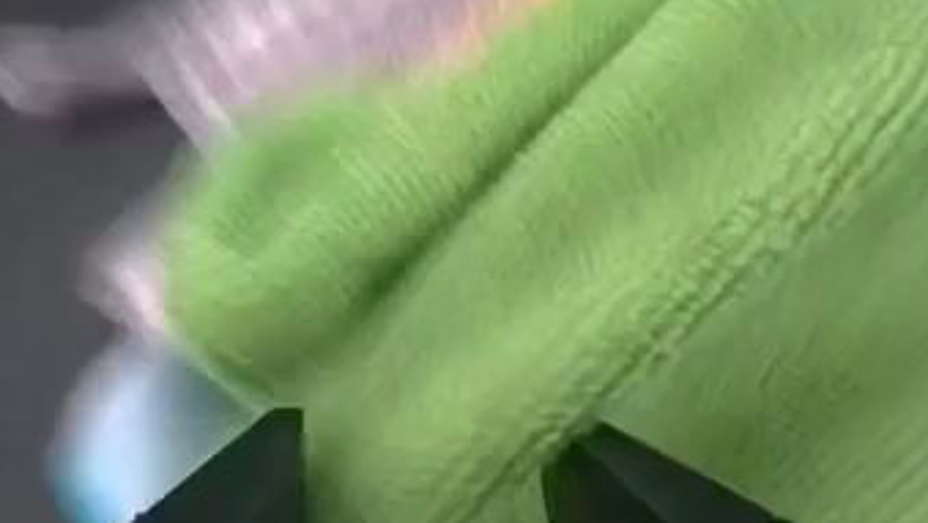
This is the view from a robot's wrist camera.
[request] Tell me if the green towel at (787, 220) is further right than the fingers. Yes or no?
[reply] Yes.
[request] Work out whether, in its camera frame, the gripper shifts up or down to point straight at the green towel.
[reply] Up.
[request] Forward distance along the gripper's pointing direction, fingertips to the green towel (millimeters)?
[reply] 8 mm.
